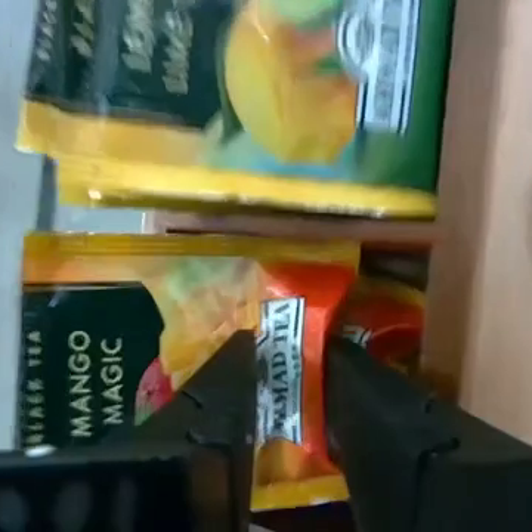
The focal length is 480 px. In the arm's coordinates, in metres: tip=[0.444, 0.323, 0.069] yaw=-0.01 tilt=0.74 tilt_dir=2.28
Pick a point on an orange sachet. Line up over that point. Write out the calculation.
Orange sachet: pixel (284, 376)
Going straight down, the gripper lands at: (296, 354)
Offset right in the image ≈ 0.001 m
Offset up in the image ≈ -0.004 m
Image right, in the arm's axes = (cos(yaw), sin(yaw)) = (cos(-0.01), sin(-0.01)) = (1.000, -0.010)
Image up, in the arm's axes = (-sin(yaw), cos(yaw)) = (0.010, 1.000)
Move = offset right * image right + offset up * image up = 0.001 * (1.000, -0.010) + (-0.004) * (0.010, 1.000) = (0.001, -0.004) m
Target = tip + move = (0.444, 0.323) + (0.001, -0.004) = (0.445, 0.319) m
Length of the move = sqrt(0.001^2 + (-0.004)^2) = 0.004 m
Lined up already (within 0.02 m)? 0.004 < 0.02, so yes
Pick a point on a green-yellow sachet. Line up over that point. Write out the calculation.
Green-yellow sachet: pixel (235, 89)
Going straight down, the gripper lands at: (296, 354)
Offset right in the image ≈ -0.008 m
Offset up in the image ≈ 0.062 m
Image right, in the arm's axes = (cos(yaw), sin(yaw)) = (cos(-0.01), sin(-0.01)) = (1.000, -0.010)
Image up, in the arm's axes = (-sin(yaw), cos(yaw)) = (0.010, 1.000)
Move = offset right * image right + offset up * image up = -0.008 * (1.000, -0.010) + 0.062 * (0.010, 1.000) = (-0.007, 0.062) m
Target = tip + move = (0.444, 0.323) + (-0.007, 0.062) = (0.437, 0.385) m
Length of the move = sqrt((-0.007)^2 + 0.062^2) = 0.062 m
Lined up already (within 0.02 m)? 0.062 >= 0.02, so no
